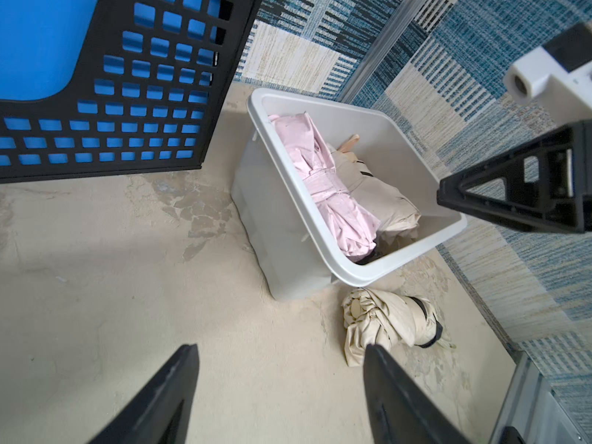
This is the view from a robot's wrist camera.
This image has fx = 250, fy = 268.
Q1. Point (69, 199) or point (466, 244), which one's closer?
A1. Point (69, 199).

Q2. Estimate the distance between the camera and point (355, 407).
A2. 11.7 in.

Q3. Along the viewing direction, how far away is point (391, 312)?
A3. 12.3 in.

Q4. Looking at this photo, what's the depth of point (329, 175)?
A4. 10.3 in.

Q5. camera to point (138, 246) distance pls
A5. 10.2 in.

